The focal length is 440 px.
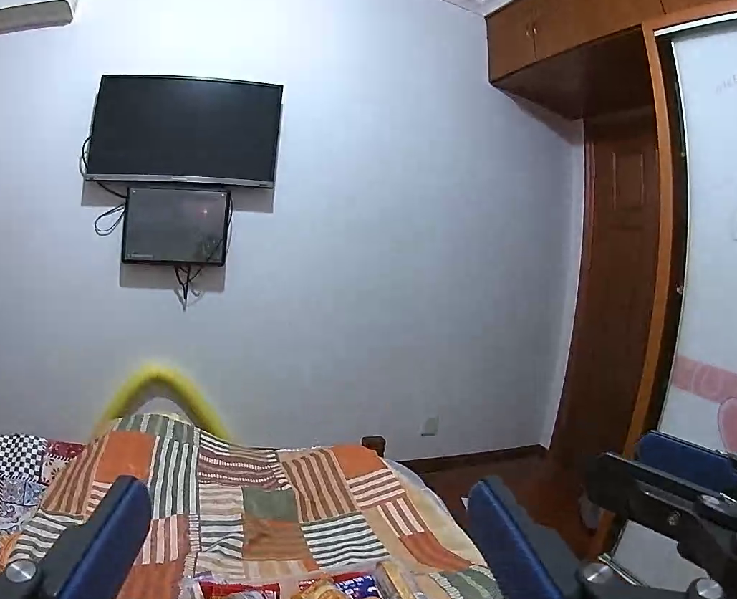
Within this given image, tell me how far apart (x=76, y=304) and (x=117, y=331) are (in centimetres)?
20.3

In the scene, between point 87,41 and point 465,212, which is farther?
point 465,212

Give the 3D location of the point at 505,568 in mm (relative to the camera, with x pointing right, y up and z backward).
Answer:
(38, -68, -95)

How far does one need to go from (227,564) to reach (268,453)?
1.568 ft

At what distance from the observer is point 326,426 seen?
74.99 inches

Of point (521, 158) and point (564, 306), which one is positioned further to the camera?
point (564, 306)

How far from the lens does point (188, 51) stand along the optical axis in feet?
4.950

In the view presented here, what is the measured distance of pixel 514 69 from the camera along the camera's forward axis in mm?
1894

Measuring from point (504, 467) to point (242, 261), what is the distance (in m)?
1.788

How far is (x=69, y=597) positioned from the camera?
0.060 metres

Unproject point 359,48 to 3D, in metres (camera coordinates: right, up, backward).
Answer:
(-0.007, 1.162, -1.797)

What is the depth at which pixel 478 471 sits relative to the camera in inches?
87.39

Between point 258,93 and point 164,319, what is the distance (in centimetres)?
97.5

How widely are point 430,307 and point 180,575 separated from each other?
1.698 metres

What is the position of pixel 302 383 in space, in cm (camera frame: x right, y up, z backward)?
(-27.9, -35.7, -183.6)

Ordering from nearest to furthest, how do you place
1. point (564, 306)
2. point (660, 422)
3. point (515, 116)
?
1. point (660, 422)
2. point (515, 116)
3. point (564, 306)

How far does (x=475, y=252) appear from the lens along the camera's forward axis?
6.980 ft

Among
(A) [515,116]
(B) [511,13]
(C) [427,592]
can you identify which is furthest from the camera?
(A) [515,116]

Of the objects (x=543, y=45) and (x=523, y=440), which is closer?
(x=543, y=45)

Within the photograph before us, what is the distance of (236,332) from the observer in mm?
1704

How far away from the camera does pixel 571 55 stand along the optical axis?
5.155 feet

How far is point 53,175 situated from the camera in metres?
1.345

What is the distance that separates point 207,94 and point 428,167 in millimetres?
1021
